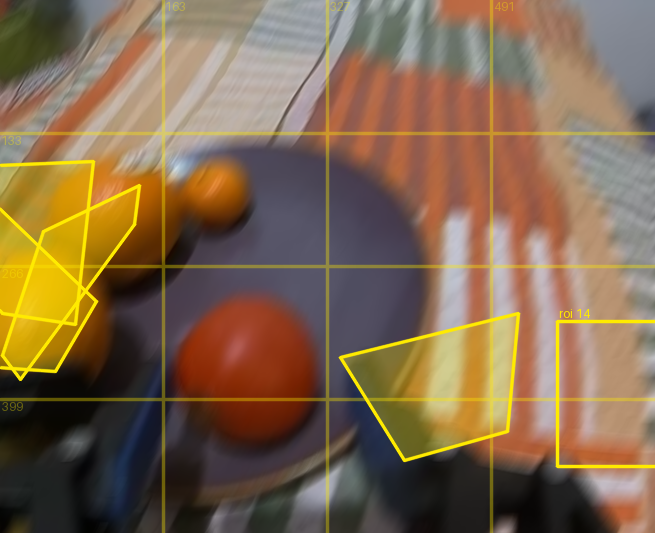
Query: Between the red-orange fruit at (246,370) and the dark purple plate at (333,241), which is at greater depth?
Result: dark purple plate
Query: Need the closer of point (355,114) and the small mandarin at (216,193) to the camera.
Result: small mandarin at (216,193)
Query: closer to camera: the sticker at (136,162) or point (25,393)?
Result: point (25,393)
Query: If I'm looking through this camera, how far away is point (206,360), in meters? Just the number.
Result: 0.109
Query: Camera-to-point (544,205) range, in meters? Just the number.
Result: 0.212
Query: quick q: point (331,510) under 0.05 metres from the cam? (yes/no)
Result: no
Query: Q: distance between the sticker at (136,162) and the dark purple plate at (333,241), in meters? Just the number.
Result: 0.097
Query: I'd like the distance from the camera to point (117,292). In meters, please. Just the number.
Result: 0.176
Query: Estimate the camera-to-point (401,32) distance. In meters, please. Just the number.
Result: 0.351
